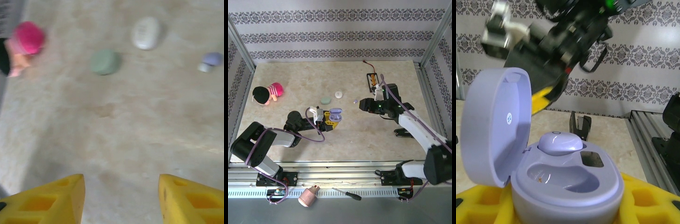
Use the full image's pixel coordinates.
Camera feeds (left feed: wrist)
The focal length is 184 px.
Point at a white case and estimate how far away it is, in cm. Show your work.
Pixel: (145, 32)
Endpoints: (140, 48), (151, 17)
Apparent span = √((151 − 140)² + (48 − 17)²) = 33 px
Real span ≈ 4.8 cm
Depth = focal length × real span / apparent span = 184 × 4.8 / 33 = 26.8 cm
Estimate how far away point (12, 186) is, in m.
0.504
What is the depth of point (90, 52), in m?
0.384
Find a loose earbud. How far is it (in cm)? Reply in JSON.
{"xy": [210, 61], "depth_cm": 21.8}
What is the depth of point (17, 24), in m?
0.701
